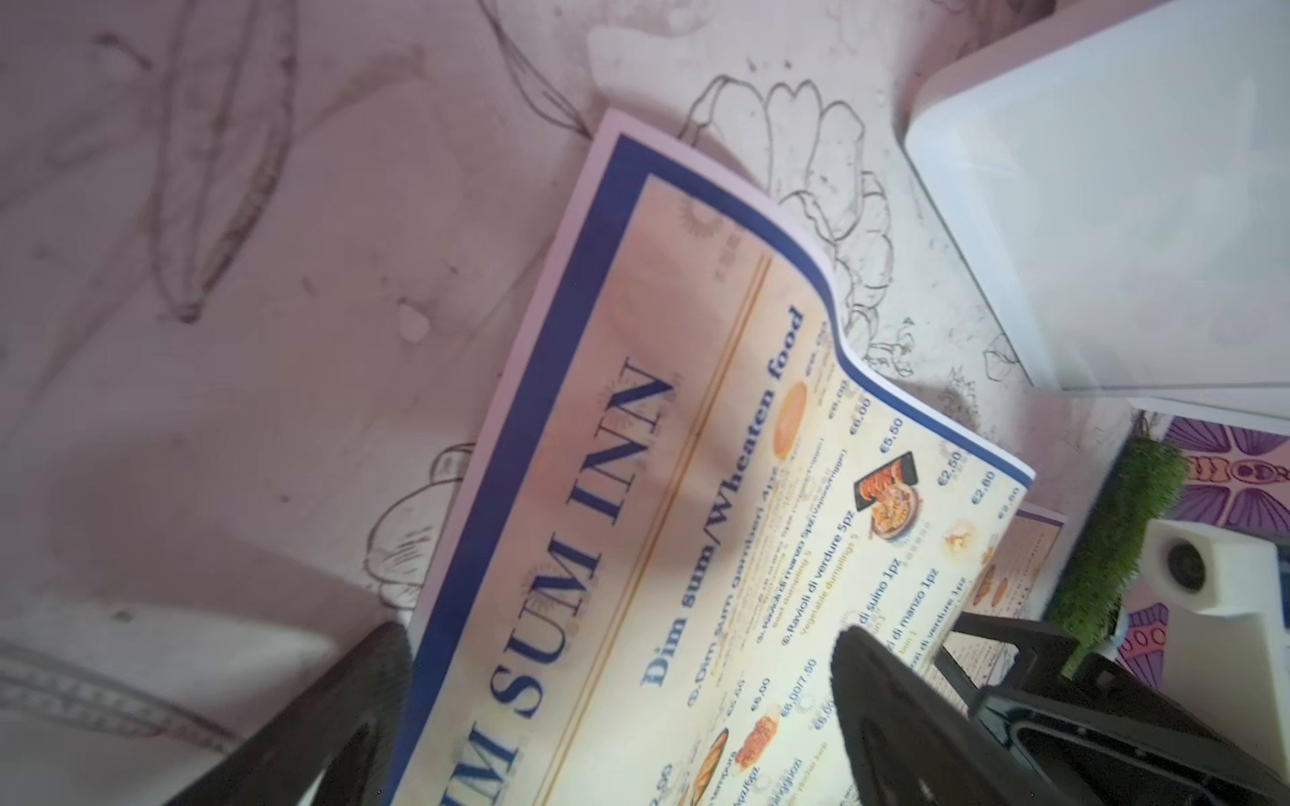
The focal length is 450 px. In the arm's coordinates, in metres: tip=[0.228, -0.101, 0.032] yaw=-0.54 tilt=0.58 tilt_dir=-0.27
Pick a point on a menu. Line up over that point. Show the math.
Menu: at (714, 499)
Spot straight below the gripper: (597, 614)
Gap right in the image ~ 0.031 m
Gap up in the image ~ 0.020 m
Image right, in the arm's axes = (cos(yaw), sin(yaw)) = (cos(-0.54), sin(-0.54)) = (0.858, -0.514)
Image up, in the arm's axes = (-sin(yaw), cos(yaw)) = (0.514, 0.858)
Move = gap right * image right + gap up * image up = 0.031 * (0.858, -0.514) + 0.020 * (0.514, 0.858) = (0.037, 0.001) m
New position = tip + move = (0.228, -0.101) + (0.037, 0.001) = (0.265, -0.100) m
Length of the move = sqrt(0.037**2 + 0.001**2) = 0.037 m
Lined up before moving (within 0.02 m)? 0.037 >= 0.02, so no
